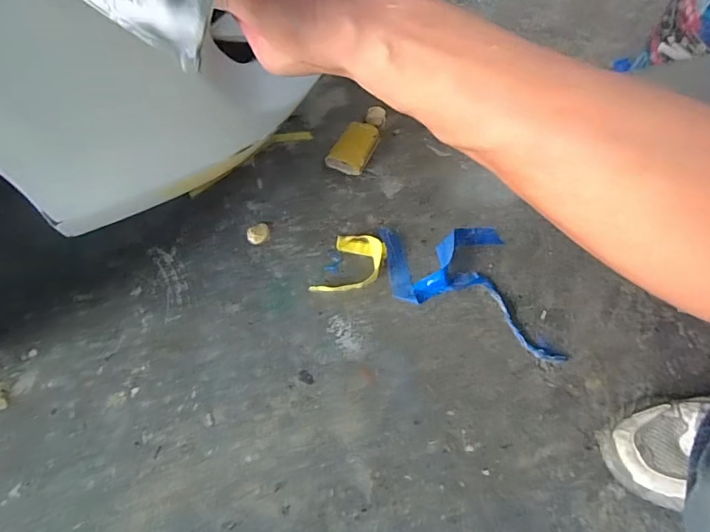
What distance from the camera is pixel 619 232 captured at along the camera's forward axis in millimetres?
189

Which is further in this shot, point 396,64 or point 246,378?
point 246,378

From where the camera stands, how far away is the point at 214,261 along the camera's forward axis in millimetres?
584

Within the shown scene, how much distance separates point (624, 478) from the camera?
0.44 m

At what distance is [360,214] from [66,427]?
17.32 inches

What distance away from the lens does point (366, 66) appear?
0.732 ft

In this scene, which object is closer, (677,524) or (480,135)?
(480,135)

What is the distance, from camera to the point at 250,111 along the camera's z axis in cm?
37.9

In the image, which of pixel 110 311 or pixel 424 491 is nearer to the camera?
pixel 424 491

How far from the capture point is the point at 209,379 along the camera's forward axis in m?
0.51

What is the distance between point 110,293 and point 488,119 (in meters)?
0.54

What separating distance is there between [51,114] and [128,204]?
10.7cm

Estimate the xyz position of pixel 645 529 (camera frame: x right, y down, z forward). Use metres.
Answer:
(0.294, 0.266, 0.439)

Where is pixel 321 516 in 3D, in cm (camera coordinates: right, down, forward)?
(-3.5, 26.0, 45.2)

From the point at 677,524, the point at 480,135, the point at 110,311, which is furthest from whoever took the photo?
the point at 110,311

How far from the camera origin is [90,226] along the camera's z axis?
0.39 metres

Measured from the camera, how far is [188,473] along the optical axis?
0.47 m

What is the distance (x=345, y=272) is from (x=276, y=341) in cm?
12.7

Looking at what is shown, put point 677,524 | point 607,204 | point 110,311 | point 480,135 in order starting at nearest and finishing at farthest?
point 607,204 → point 480,135 → point 677,524 → point 110,311

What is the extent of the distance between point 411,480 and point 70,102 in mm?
455

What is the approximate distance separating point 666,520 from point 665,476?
0.06 m

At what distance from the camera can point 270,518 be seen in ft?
1.48

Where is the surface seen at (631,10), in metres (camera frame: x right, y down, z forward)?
(0.491, -0.454, 0.770)
